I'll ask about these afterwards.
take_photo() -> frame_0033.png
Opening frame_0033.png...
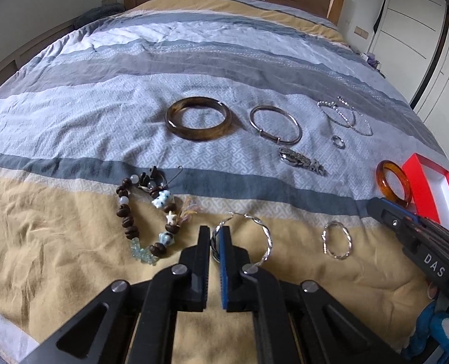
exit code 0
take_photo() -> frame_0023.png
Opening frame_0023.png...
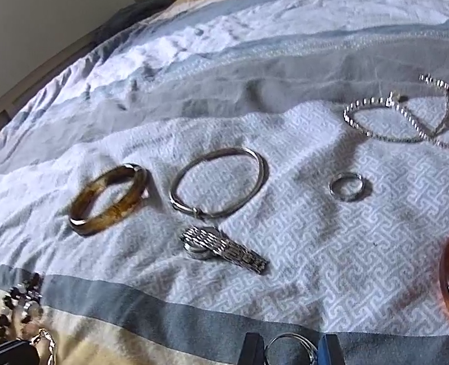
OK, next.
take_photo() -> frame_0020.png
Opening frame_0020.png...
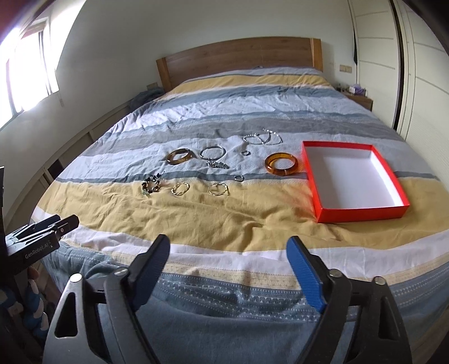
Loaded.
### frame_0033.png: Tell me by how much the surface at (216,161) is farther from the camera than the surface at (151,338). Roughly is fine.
approximately 140 mm

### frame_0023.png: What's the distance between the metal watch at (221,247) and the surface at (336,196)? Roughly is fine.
approximately 71 mm

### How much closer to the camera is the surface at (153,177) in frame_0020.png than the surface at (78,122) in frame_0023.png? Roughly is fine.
122 mm

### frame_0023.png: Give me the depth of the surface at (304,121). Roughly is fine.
approximately 259 mm

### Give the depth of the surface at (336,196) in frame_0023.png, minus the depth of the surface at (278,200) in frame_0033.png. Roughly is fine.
25 mm

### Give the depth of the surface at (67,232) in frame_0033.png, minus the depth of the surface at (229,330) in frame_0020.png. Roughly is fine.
-30 mm

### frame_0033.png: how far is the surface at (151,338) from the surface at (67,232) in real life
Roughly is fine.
approximately 139 mm

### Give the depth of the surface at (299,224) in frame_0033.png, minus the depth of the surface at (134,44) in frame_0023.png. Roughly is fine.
-908 mm

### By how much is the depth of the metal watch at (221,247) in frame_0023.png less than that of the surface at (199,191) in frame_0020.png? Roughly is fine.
163 mm

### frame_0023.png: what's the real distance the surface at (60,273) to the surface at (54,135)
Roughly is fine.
approximately 409 mm

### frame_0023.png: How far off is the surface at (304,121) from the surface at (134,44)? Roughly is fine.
approximately 973 mm

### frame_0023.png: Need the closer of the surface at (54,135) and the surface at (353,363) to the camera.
the surface at (353,363)

